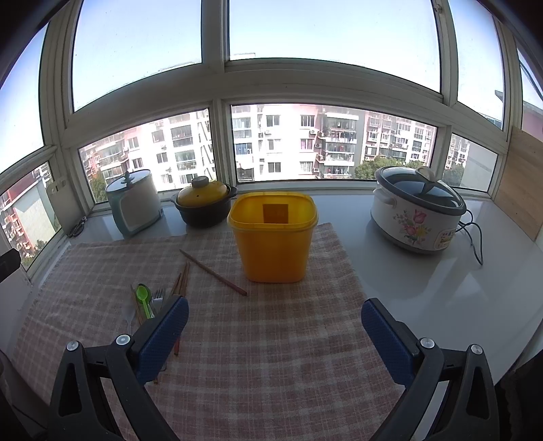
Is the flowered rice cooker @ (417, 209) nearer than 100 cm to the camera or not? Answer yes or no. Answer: yes
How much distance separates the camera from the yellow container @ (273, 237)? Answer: 33.5 cm
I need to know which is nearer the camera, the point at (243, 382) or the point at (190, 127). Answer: the point at (243, 382)
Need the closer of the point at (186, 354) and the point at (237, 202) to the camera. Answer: the point at (186, 354)
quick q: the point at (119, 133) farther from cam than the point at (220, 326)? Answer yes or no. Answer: yes
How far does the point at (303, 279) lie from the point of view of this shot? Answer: 42.0 cm
